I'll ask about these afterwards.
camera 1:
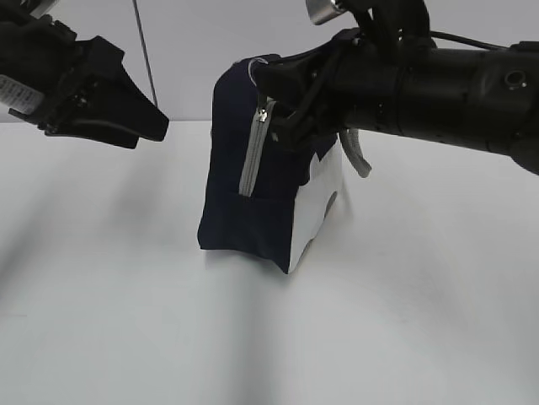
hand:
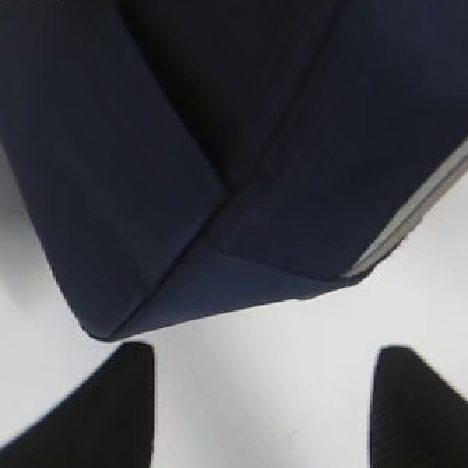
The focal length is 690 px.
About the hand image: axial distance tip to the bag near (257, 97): 7.1 cm
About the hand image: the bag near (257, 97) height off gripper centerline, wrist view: 4.2 cm up
